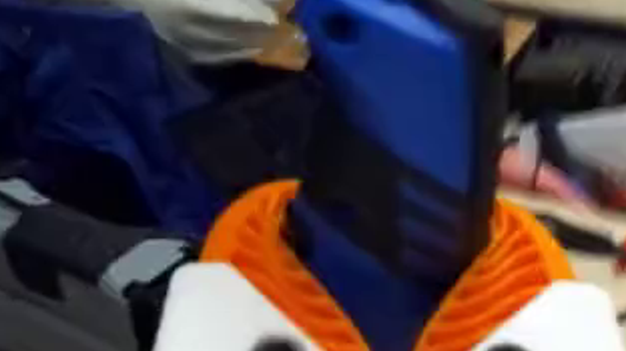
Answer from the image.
Please tell me the depth of pixel (227, 179) as seen from the camera. Use meters. Roughly is fine. Tell me briefly.
Around 1.01m.

Give me the range from the camera to pixel (75, 215). Use meters. Roughly is fine. Tell me briefly.
Estimated at 0.48m.

Now find how far pixel (227, 179) is from pixel (75, 215). Use meters. Roughly is fine. Answer in a sentence.
The distance is about 0.54m.

Determine the distance from pixel (528, 77) to pixel (137, 231). Use meters. Roughly is fine. Tell me briefly.
Estimated: 2.43m.

What's the depth to pixel (528, 77) (meters)? Roughly is fine. Tell me briefly.
2.68m or so.

What's nearer the camera in this picture, pixel (299, 99) or pixel (137, 231)? Tell me briefly.
Pixel (137, 231), I think.

Pixel (131, 281) and pixel (614, 77): which of them is farther from the lens? Answer in a sentence.
The more distant is pixel (614, 77).

